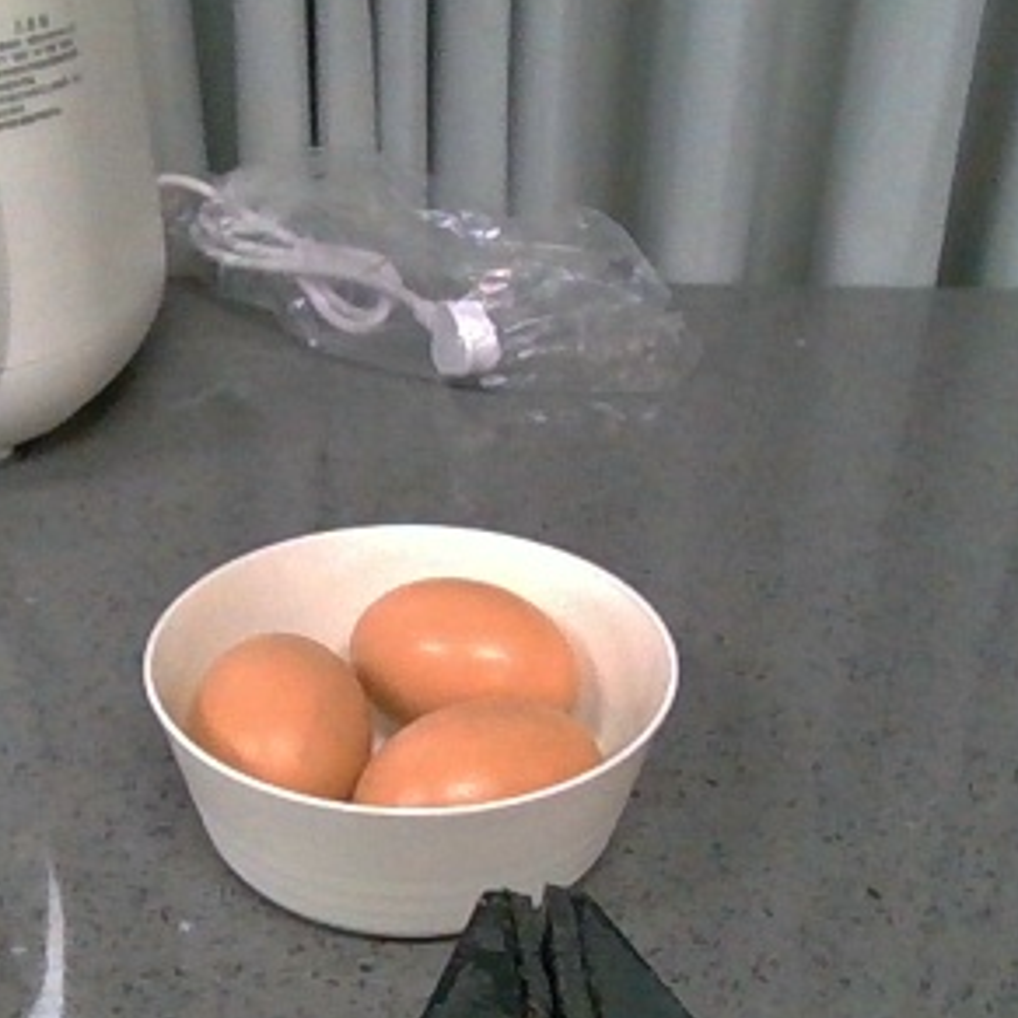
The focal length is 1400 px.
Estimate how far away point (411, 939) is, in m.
0.296
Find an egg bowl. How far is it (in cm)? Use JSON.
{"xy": [397, 872], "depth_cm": 27.3}
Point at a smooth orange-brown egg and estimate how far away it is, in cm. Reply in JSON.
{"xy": [435, 638], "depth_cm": 33.0}
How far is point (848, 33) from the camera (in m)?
0.657
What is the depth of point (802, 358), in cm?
60.6
